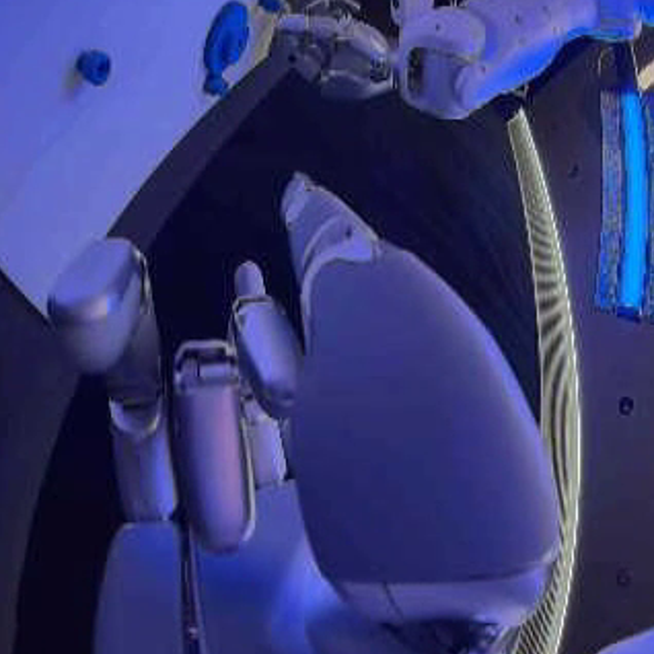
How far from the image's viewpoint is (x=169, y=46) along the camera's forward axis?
14.3 cm

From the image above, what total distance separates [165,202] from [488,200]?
177.7cm

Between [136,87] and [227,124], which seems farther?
[227,124]

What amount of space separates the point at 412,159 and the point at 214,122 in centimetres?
111.8

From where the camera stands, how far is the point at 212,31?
0.580 ft

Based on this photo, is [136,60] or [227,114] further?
[227,114]

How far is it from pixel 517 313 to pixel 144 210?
1632 millimetres

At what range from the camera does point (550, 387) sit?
4.088ft

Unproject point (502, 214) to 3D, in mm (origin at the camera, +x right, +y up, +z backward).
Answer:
(1154, 582, -1559)

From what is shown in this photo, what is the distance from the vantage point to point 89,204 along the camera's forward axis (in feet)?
0.502

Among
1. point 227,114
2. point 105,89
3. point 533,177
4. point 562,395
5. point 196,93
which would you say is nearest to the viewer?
point 105,89

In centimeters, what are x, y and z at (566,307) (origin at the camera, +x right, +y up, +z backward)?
(144.2, 8.3, -131.3)

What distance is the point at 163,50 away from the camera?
14.0cm

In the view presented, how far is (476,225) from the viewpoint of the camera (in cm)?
132.7

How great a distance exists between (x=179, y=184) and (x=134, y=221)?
3.50 inches

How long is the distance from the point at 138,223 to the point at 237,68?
192 millimetres

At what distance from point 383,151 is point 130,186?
113.0 centimetres

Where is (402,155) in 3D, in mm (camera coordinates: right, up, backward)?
(348, 636, -1171)

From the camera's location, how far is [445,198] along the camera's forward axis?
1.243 m

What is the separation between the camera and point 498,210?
1540mm

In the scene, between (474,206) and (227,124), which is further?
(474,206)

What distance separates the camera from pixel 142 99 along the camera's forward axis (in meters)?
0.153

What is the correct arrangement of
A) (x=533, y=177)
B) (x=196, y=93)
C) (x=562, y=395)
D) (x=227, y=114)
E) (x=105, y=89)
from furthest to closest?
(x=533, y=177) > (x=562, y=395) > (x=227, y=114) > (x=196, y=93) > (x=105, y=89)
